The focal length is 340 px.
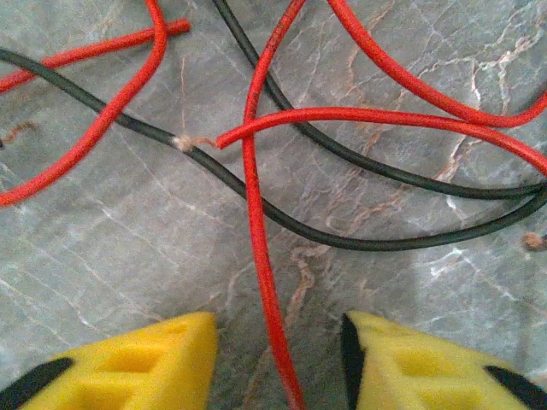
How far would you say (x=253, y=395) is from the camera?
9.4 cm

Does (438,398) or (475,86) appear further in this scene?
(475,86)

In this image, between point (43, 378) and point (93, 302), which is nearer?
point (43, 378)

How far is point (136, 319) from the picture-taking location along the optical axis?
9.4 centimetres

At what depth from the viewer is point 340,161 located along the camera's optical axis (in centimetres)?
9.8

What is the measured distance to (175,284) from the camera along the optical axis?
3.73 inches

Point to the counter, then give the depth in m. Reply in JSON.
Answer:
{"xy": [102, 248], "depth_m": 0.095}

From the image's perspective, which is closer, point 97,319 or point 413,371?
point 413,371

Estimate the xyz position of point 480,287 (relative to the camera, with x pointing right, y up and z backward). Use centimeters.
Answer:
(6.1, -2.4, -9.7)

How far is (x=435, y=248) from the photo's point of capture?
3.82 inches

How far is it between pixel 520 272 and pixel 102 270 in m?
0.121

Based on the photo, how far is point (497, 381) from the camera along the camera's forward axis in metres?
0.058

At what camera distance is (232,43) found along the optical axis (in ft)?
0.325

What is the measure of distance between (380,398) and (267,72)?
0.084 m

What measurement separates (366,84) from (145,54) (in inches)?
2.58

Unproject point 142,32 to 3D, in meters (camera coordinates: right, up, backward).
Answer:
(-0.036, 0.050, -0.096)

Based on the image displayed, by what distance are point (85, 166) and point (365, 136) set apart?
0.267ft

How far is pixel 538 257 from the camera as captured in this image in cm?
9.8
